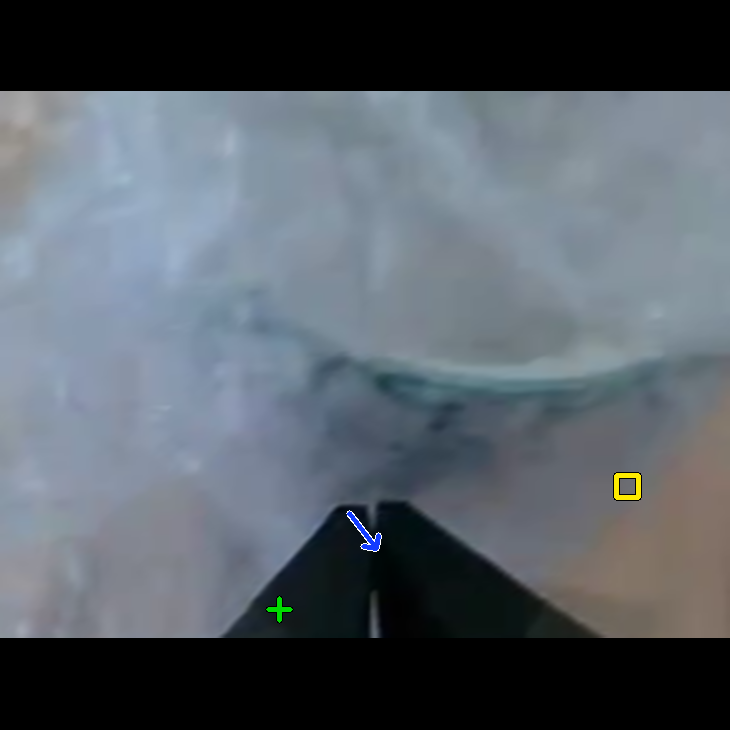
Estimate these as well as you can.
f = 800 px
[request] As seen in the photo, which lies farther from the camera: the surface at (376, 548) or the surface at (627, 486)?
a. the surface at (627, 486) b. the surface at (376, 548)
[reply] a.
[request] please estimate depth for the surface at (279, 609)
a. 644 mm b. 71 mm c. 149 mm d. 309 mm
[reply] b.
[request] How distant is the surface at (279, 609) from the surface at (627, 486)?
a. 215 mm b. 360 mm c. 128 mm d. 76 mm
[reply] c.
